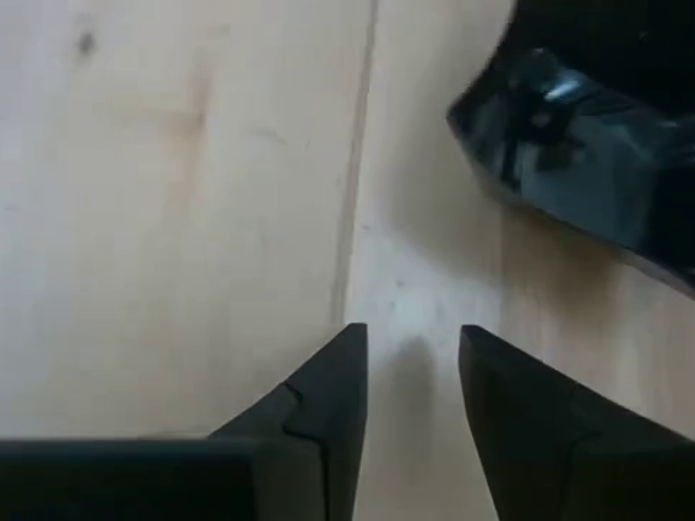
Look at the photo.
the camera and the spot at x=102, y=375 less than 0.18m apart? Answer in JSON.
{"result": true}

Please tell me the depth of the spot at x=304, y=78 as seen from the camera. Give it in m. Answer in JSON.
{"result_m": 0.143}

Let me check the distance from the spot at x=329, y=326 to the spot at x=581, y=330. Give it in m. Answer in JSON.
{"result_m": 0.074}

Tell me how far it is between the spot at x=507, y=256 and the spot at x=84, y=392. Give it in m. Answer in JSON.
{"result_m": 0.119}

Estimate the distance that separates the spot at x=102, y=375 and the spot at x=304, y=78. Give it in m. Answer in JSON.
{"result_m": 0.100}

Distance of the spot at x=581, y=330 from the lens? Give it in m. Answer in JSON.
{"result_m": 0.134}

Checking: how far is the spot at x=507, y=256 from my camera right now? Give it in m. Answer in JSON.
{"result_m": 0.136}

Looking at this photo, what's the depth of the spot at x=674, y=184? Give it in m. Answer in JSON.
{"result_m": 0.124}

